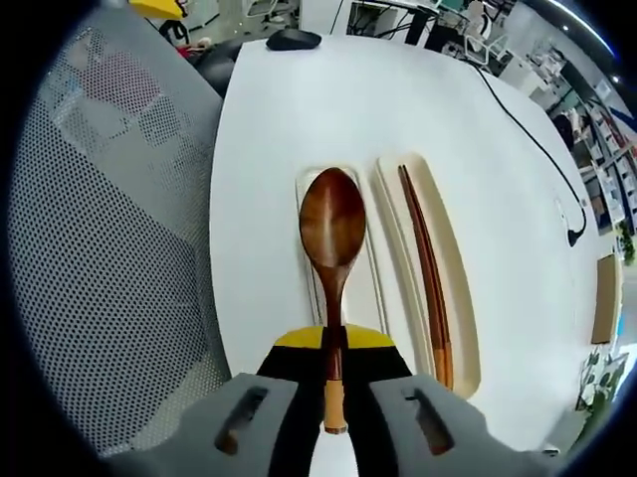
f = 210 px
[request] What is the distance between the camera and the wooden spoon near (x=332, y=234) in cm? A rough figure will do. Spell it out.
[reply] twelve centimetres
